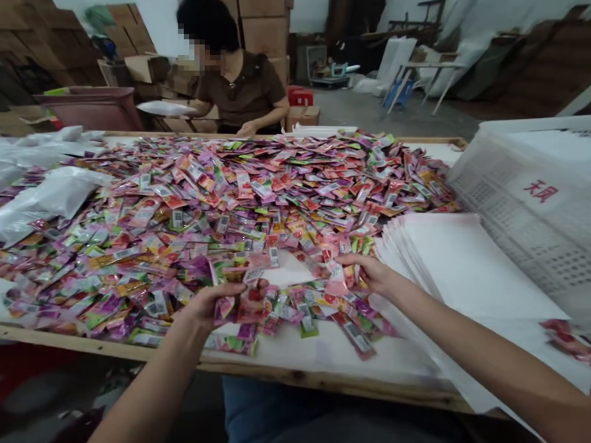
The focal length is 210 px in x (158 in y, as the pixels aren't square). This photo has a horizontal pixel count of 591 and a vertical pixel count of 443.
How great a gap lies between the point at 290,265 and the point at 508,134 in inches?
23.35

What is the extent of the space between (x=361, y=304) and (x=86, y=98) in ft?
7.444

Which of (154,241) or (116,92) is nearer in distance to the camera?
(154,241)

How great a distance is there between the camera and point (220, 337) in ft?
1.260

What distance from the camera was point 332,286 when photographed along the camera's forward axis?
1.022 feet

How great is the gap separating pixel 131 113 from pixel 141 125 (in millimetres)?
173

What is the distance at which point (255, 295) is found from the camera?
0.267 meters

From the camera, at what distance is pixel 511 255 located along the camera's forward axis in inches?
19.03

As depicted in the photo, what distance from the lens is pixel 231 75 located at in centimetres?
93.1

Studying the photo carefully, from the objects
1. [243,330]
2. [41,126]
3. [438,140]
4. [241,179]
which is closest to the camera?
[243,330]

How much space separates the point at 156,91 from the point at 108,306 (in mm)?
3205

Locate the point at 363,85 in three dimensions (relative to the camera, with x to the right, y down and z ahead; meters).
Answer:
(1.374, -3.760, 4.299)

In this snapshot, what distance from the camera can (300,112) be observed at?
97.99 inches

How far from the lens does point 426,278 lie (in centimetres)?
44.1

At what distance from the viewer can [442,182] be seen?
0.624 meters

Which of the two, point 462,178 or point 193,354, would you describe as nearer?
point 193,354

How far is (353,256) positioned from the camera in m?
0.323

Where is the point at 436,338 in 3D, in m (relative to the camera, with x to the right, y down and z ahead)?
(0.185, 0.206, 0.295)

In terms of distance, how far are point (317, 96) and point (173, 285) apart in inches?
229.42

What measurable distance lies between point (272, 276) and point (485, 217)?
1.789 feet

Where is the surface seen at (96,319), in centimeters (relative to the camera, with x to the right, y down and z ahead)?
(-38.7, 25.3, 37.3)

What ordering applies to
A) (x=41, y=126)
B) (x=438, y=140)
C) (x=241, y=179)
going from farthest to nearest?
(x=41, y=126), (x=438, y=140), (x=241, y=179)
